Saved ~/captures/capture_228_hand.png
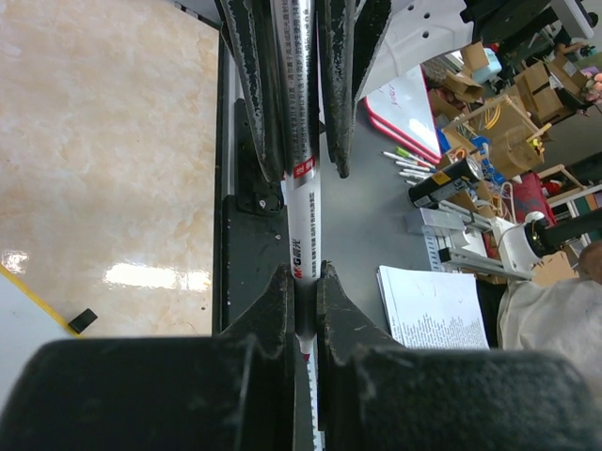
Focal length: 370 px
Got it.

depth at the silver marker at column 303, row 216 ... 4.3 inches
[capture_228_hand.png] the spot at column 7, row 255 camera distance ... 13.0 inches
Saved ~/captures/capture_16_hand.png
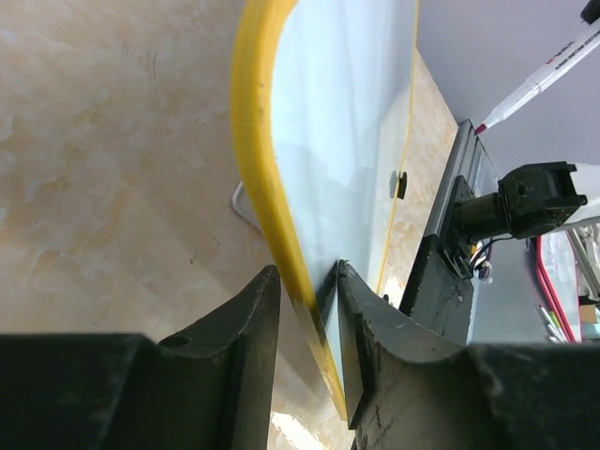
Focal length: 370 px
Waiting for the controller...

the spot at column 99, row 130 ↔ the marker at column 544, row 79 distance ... 9.5 inches
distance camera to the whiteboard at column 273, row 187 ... 2.8 inches
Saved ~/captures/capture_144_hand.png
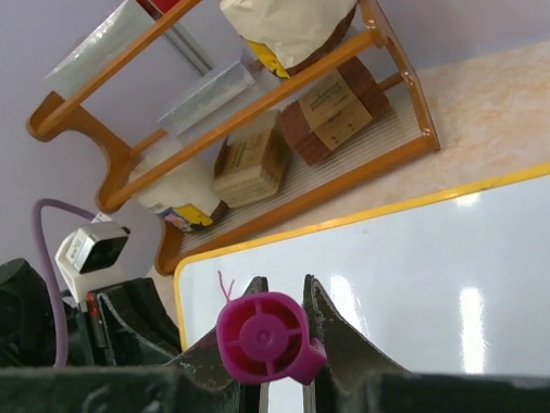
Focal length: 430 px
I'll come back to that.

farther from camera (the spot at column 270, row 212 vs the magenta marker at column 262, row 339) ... The spot at column 270, row 212
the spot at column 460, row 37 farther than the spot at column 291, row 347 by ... 20.4 inches
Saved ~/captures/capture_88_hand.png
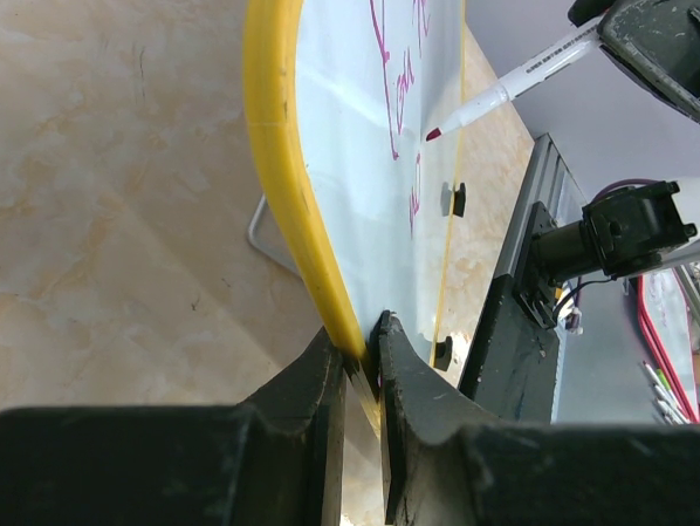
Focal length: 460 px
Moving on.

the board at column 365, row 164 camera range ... 4.3 inches
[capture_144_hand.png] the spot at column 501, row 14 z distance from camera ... 21.2 inches
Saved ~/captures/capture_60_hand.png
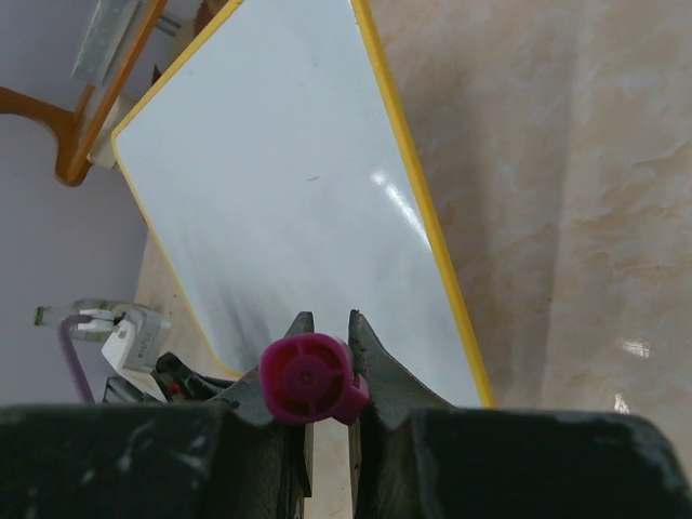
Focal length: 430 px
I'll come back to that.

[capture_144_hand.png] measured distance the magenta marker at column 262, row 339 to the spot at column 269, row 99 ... 18.9 inches
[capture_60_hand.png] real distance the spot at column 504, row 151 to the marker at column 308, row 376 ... 11.0 inches
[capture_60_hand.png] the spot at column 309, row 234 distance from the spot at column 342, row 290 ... 1.6 inches
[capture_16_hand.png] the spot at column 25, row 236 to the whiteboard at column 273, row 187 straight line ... 6.5 inches
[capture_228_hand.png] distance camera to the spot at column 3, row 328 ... 10.7 inches
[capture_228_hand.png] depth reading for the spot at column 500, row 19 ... 14.6 inches
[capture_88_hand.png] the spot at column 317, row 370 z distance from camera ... 3.9 inches
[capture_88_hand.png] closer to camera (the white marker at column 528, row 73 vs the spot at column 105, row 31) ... The white marker at column 528, row 73
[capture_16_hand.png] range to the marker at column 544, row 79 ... 7.1 inches
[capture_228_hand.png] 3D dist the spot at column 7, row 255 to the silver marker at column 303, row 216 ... 13.8 inches
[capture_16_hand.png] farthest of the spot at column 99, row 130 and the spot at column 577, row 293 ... The spot at column 577, row 293
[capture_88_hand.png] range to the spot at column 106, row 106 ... 8.9 inches
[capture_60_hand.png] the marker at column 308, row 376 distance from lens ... 2.8 inches
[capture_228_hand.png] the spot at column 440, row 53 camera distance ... 16.1 inches
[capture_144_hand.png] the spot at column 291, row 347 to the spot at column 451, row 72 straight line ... 24.4 inches
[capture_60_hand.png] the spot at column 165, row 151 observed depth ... 12.7 inches
